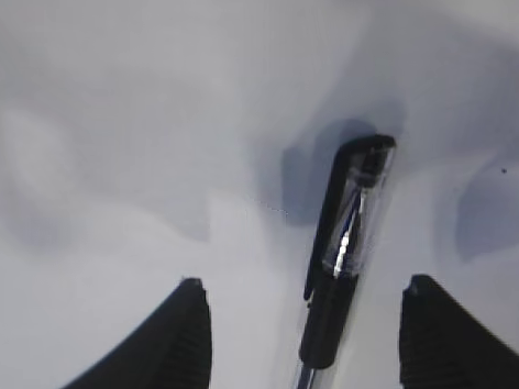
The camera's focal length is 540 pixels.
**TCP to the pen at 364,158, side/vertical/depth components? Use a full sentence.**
Seen from the gripper's frame, the fingertips reach the pen at 364,158 by moving 15 mm to the right, 26 mm up and 15 mm forward.

